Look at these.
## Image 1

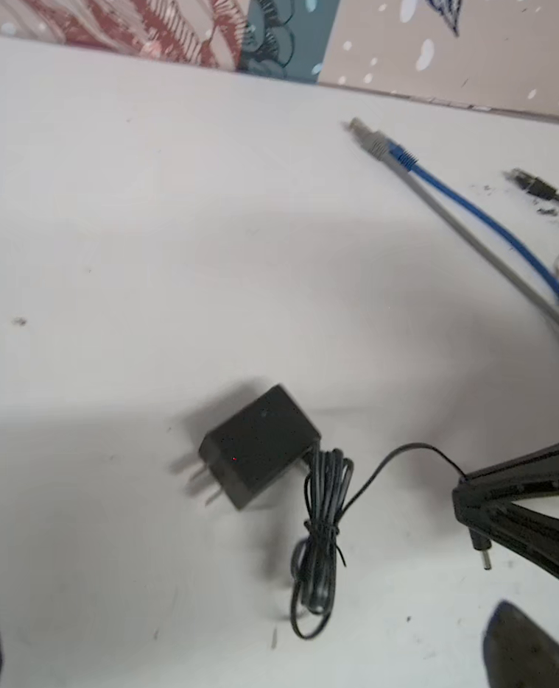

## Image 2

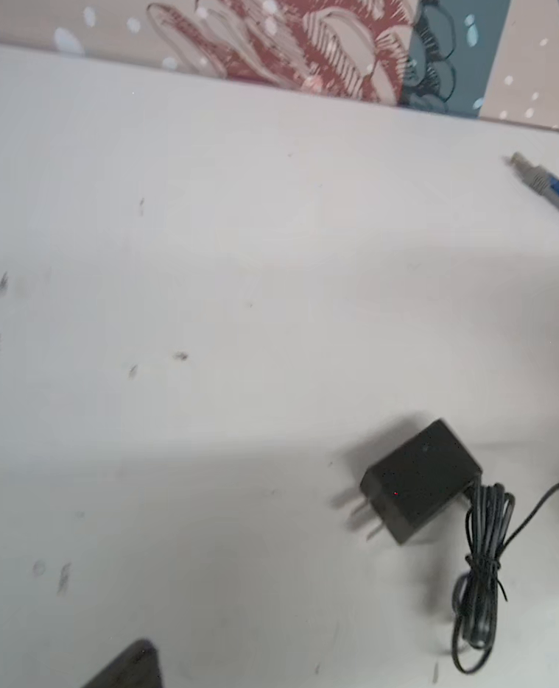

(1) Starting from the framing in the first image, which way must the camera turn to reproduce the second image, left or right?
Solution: left
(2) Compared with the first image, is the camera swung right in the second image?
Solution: no
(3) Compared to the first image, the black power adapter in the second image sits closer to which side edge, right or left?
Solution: right
